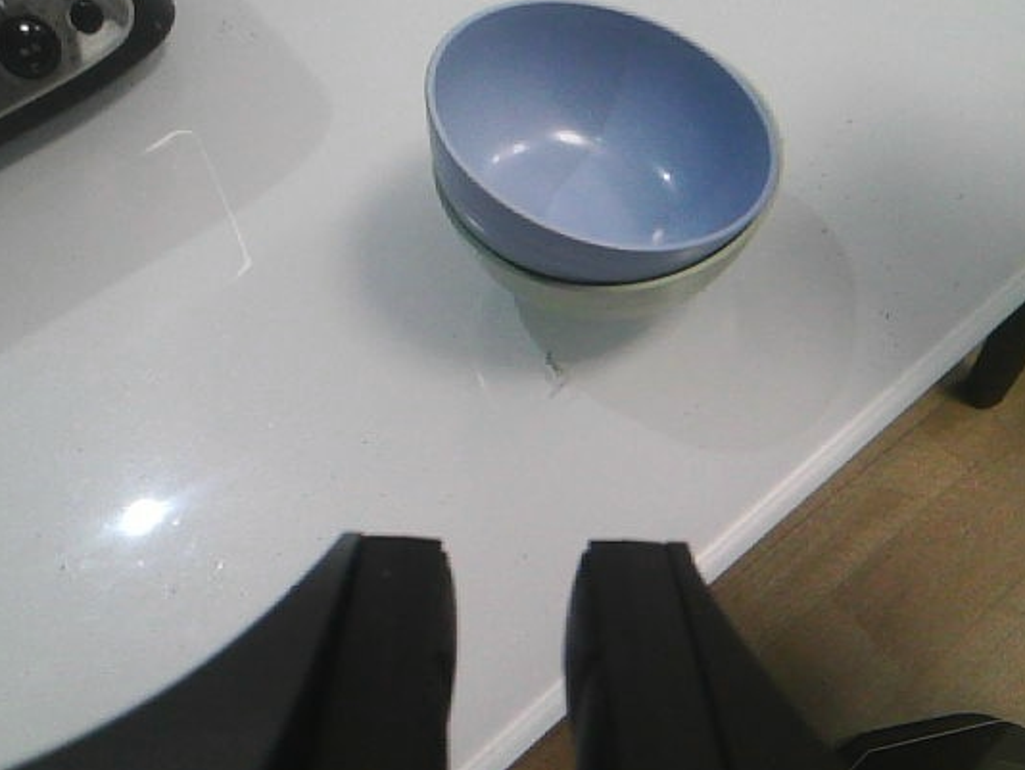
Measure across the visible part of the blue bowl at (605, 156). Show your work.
Physical size ≈ 13.3 cm
Edges: (430, 143), (776, 143)
Apparent size = 776 − 430 = 346 px
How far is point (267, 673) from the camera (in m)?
0.08
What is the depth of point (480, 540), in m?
0.35
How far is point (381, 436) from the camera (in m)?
0.38
